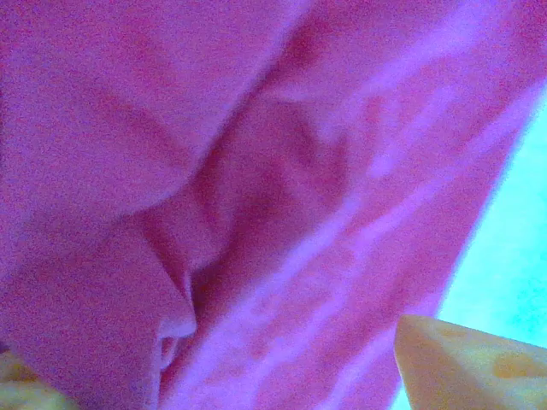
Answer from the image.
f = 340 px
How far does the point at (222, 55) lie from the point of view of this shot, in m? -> Approximately 0.092 metres.
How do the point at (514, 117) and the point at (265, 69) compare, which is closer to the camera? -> The point at (265, 69) is closer.
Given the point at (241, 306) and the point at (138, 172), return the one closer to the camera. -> The nearer one is the point at (138, 172).
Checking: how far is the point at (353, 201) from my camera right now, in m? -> The depth is 0.135 metres.
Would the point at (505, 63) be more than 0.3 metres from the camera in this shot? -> no
